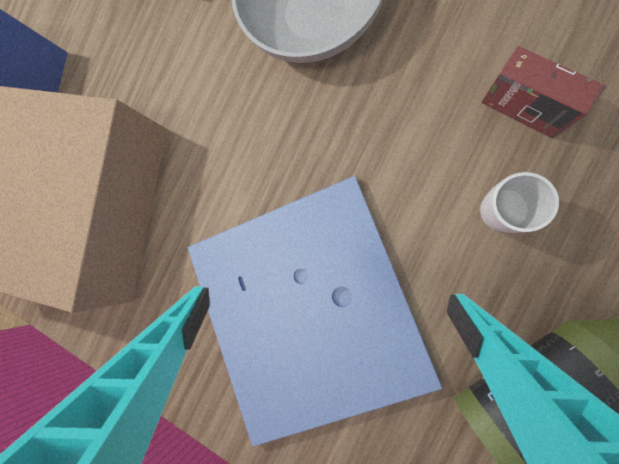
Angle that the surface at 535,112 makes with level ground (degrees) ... 90°
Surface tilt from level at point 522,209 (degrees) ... 1°
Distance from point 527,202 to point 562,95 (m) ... 0.09 meters
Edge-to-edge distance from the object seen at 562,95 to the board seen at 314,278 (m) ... 0.13 meters
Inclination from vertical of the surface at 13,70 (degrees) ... 0°
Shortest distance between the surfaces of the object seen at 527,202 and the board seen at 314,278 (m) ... 0.09 meters
